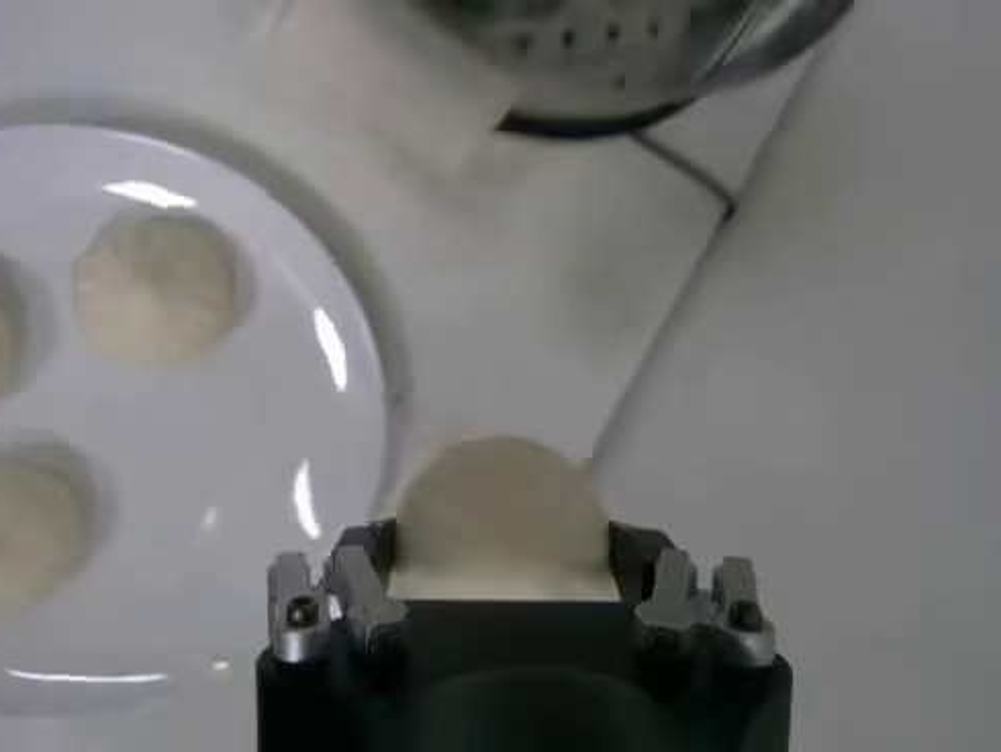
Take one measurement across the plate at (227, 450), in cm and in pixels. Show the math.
True size ≈ 34.3 cm
Edges: (98, 129), (98, 708)
Size in the image = 708 − 129 = 579 px
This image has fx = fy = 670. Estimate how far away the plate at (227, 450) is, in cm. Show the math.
Depth = focal length × true size / size in the image = 670 × 34.3 / 579 = 39.7 cm
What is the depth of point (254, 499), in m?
0.43
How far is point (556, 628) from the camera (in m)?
0.15
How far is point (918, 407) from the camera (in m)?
0.50
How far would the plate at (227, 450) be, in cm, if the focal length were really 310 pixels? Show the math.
Depth = focal length × true size / size in the image = 310 × 34.3 / 579 = 18.4 cm
